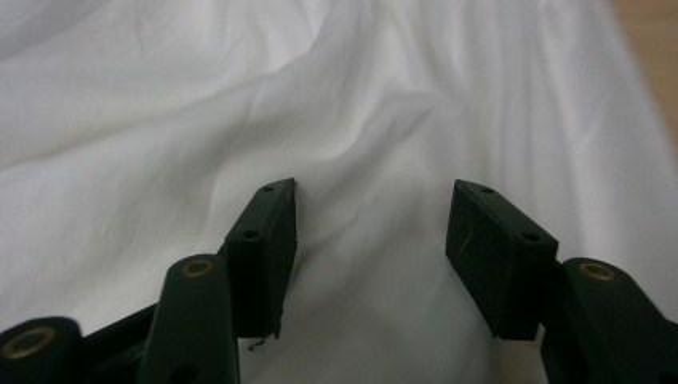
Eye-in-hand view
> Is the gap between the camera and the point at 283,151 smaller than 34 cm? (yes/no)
yes
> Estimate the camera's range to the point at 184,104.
15.0 cm
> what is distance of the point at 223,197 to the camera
13.1 cm
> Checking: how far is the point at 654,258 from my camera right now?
11.8 cm
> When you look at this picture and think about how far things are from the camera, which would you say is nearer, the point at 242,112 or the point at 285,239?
the point at 285,239
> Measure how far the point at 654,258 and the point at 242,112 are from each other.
16.0 cm
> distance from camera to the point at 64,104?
14.3 cm
